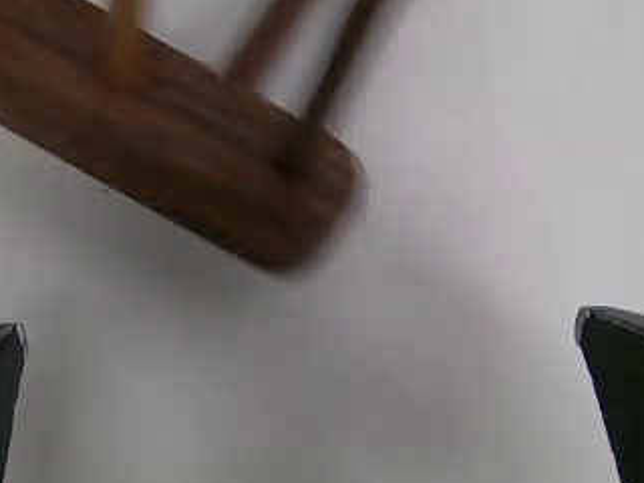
- Looking at this photo, what's the depth of pixel x=9, y=357 in centimeters?
- 9.1 centimetres or so.
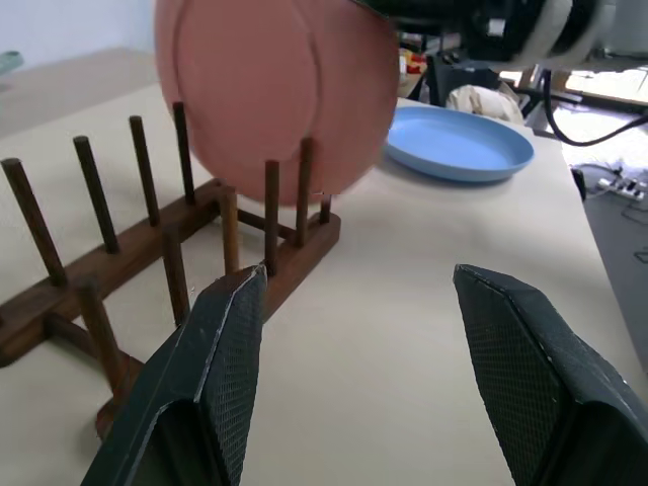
- Looking at this photo, what's the depth of pixel x=560, y=448 in centimeters?
- 6.1 centimetres or so.
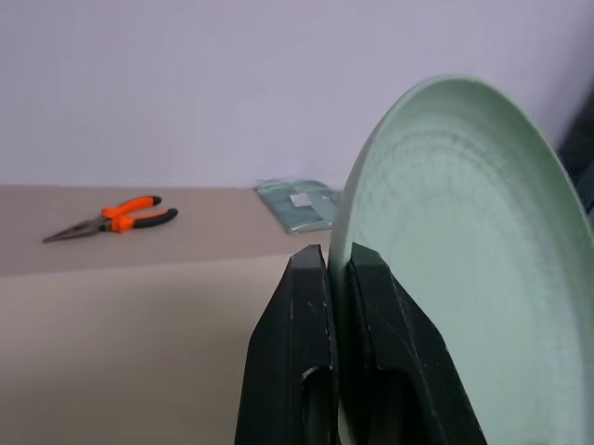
- Looking at this photo, what's the depth of pixel x=252, y=214 in centimeters?
- 55.5 centimetres or so.
